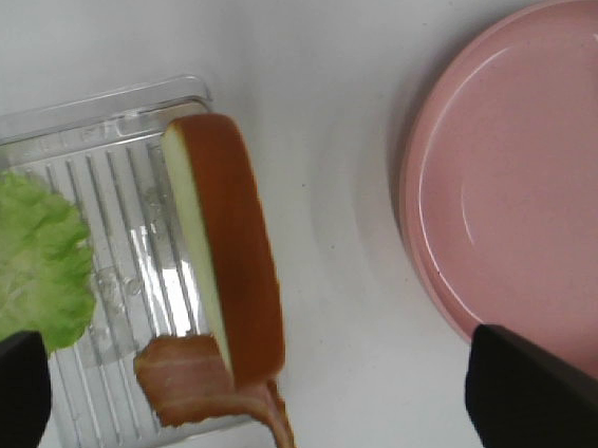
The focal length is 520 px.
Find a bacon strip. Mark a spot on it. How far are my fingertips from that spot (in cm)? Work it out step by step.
Where the fingertips would meet: pixel (257, 365), depth ≈ 12.1 cm
Bacon strip: pixel (186, 380), depth ≈ 28.9 cm
Forward = object depth − fingertip depth = 28.9 − 12.1 = 16.8 cm
Right of the fingertips ≈ -3.9 cm
Down from the fingertips ≈ 5.2 cm
Distance = √(forward² + right² + down²) = √(16.8² + (-3.9)² + 5.2²) = 18.0 cm
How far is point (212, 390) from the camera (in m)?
0.289
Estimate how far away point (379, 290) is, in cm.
30.2
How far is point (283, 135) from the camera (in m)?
0.297
